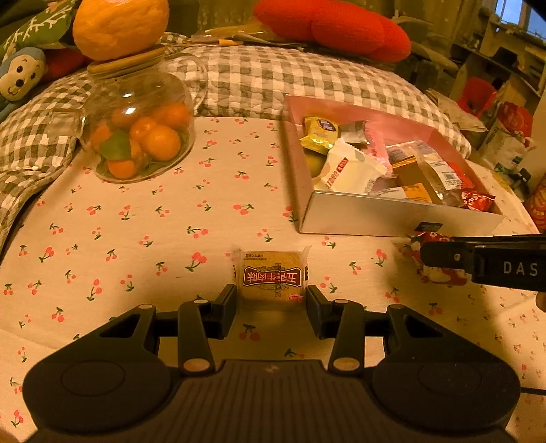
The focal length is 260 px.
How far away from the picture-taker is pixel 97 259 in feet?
0.569

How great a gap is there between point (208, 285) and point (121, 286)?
0.068 meters

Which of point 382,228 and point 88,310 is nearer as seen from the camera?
point 88,310

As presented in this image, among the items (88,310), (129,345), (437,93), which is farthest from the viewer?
(437,93)

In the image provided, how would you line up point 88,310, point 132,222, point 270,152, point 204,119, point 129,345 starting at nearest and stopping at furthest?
point 129,345 < point 88,310 < point 132,222 < point 270,152 < point 204,119

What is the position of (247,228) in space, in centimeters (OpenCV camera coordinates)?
(-1.9, -0.3, 21.2)

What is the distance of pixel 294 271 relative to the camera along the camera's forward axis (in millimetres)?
154

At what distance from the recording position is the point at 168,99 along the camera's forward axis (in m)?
0.230

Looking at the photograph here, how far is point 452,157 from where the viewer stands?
0.967 ft

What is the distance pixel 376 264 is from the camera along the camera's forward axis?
200 millimetres

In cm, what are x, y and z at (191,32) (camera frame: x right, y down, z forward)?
(-24.2, -61.3, 57.1)

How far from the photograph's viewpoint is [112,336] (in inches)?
2.78

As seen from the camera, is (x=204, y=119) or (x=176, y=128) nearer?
(x=176, y=128)

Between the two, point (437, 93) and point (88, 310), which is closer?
point (88, 310)

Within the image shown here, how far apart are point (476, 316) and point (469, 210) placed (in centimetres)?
10.4

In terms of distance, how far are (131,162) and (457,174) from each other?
0.375 meters

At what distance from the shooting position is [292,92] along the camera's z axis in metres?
0.317

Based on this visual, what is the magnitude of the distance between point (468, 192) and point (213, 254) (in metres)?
0.301

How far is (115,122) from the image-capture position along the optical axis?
19.2 cm

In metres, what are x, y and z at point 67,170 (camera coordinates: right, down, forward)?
(-0.228, -0.068, 0.211)

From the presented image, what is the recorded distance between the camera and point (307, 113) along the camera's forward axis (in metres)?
0.318

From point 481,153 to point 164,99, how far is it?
1.910 metres

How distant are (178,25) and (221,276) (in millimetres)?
757
